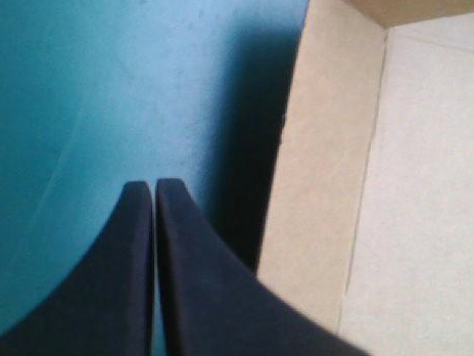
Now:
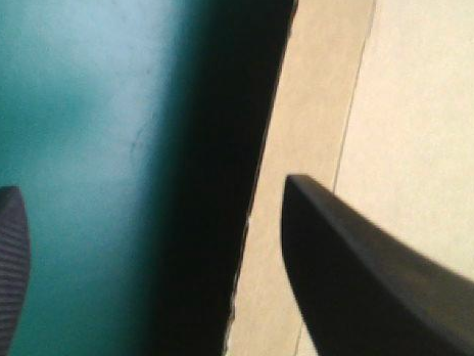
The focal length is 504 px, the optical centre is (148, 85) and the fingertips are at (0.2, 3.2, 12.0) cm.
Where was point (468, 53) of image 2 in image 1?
[466, 151]
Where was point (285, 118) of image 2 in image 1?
[284, 207]
